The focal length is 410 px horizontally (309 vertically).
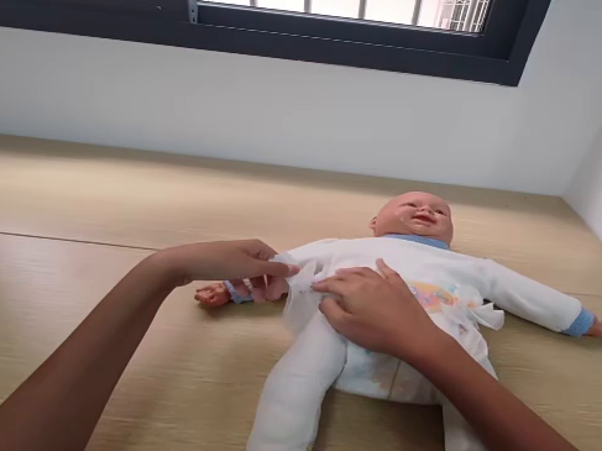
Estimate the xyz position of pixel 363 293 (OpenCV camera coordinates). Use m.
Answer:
(0.056, 0.079, 0.359)

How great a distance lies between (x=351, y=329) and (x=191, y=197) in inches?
17.80

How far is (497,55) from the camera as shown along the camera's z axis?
0.642 metres

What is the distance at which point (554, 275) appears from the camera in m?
0.550

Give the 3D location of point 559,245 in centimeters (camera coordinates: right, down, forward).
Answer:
(44.5, 4.9, 63.5)

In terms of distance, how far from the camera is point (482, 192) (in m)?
0.843

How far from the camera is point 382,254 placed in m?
0.476

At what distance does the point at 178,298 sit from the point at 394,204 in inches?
11.93

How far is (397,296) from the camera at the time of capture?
367mm

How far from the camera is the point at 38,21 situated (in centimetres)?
72.7

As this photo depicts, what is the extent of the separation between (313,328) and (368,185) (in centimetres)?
46.8

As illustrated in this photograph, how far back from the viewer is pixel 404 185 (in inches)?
31.58

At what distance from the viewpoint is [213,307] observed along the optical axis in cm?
49.5

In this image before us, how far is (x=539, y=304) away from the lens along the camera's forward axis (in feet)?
1.432

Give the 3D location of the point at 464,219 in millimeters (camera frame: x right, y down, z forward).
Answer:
(306, -13, 721)

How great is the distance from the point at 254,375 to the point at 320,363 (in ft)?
0.326

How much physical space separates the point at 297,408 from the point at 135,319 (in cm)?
14.9
